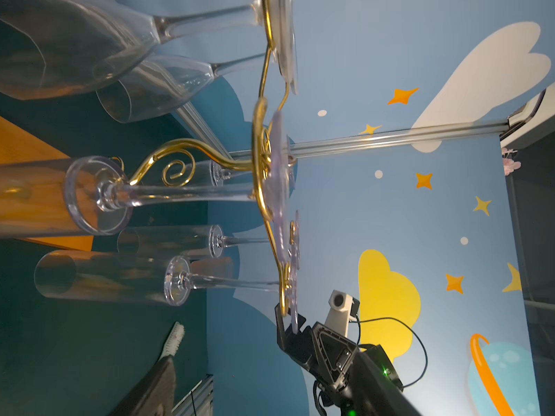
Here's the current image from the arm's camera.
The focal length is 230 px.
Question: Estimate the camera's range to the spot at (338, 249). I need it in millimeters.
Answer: 746 millimeters

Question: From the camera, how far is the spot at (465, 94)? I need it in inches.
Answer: 23.7 inches

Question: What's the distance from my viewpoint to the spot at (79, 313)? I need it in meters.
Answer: 0.326 meters

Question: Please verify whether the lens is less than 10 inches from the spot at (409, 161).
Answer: no

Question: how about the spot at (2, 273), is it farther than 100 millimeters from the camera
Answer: yes

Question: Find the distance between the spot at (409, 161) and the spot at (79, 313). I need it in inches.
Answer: 34.2 inches

